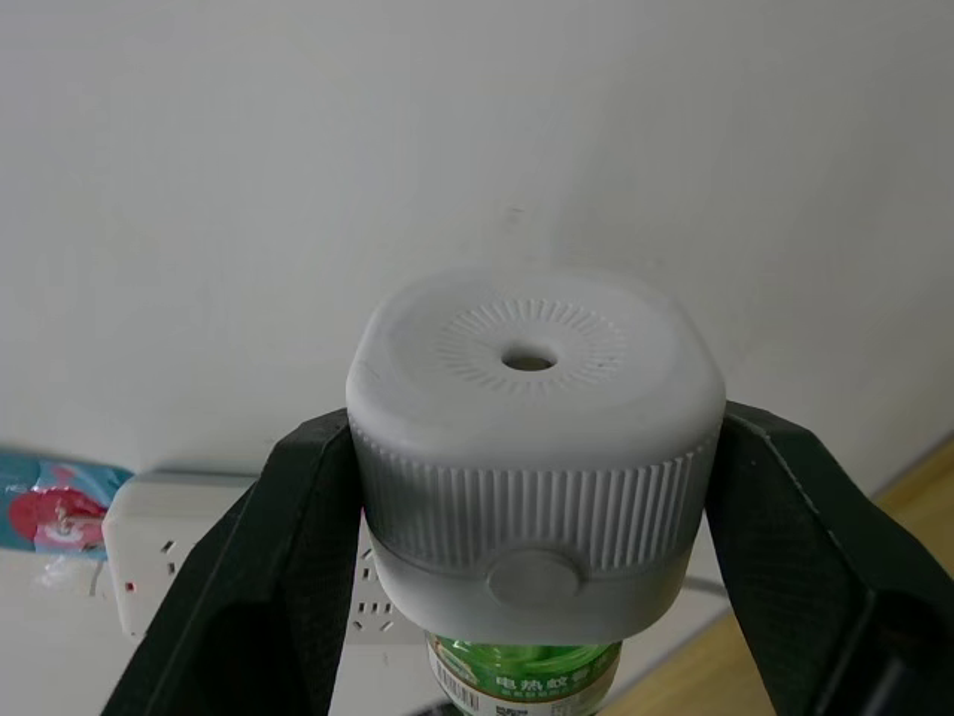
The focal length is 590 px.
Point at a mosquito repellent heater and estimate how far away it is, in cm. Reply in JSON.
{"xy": [534, 424], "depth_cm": 7.2}
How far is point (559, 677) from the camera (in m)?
0.099
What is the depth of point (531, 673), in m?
0.097
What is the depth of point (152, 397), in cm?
26.6
